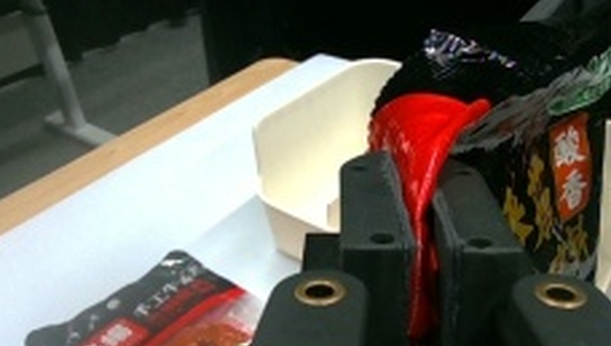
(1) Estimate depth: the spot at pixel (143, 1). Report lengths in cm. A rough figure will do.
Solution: approx. 260 cm
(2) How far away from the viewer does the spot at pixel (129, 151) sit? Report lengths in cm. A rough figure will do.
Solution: approx. 57 cm
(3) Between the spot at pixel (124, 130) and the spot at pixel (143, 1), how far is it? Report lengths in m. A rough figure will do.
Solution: approx. 0.87 m
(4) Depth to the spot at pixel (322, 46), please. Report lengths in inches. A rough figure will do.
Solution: approx. 60 in
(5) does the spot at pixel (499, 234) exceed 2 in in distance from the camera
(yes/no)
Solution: yes
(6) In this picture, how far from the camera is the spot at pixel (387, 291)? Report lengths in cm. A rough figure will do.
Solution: approx. 8 cm
